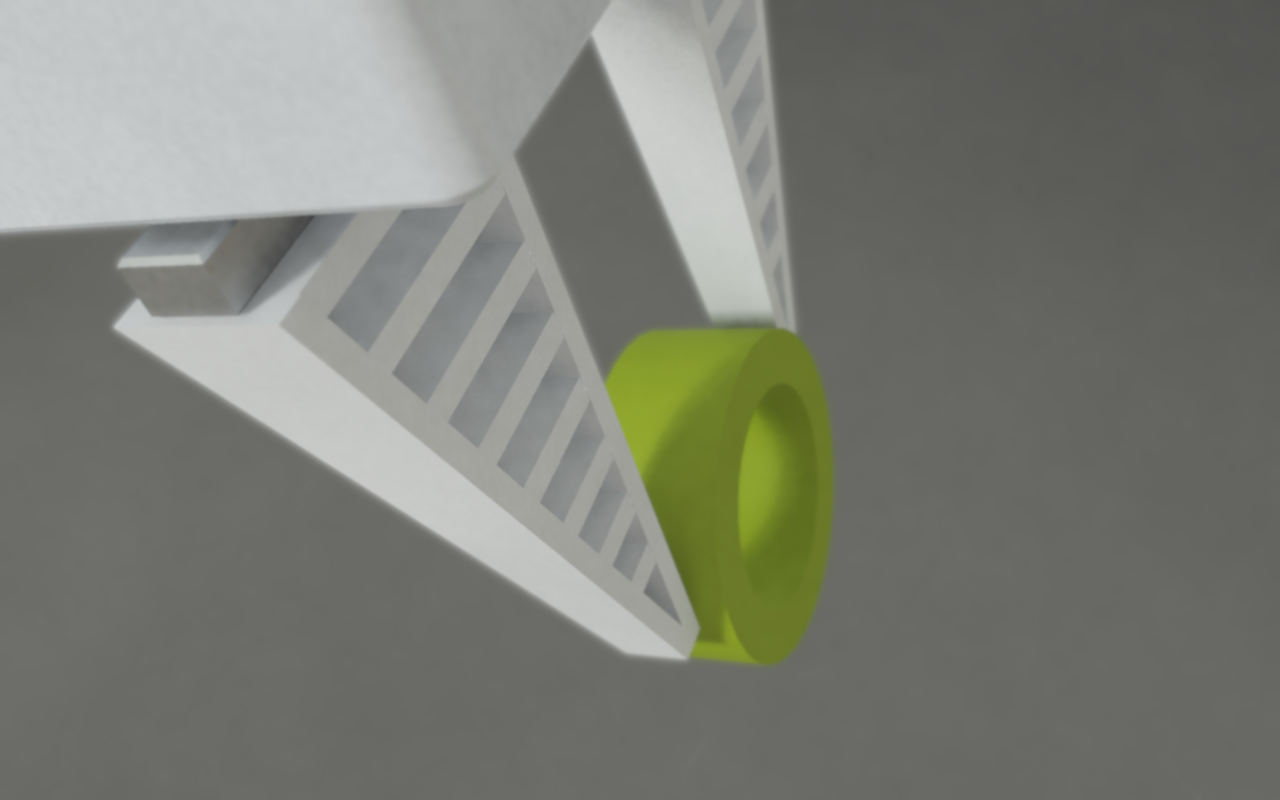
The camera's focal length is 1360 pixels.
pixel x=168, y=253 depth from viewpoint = 10.1 cm
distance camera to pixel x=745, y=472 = 21.3 cm
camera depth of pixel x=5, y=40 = 9.4 cm
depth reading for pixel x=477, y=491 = 12.9 cm
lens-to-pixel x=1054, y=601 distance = 42.5 cm
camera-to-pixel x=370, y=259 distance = 12.2 cm
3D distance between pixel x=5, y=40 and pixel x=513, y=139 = 3.6 cm
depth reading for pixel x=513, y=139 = 9.3 cm
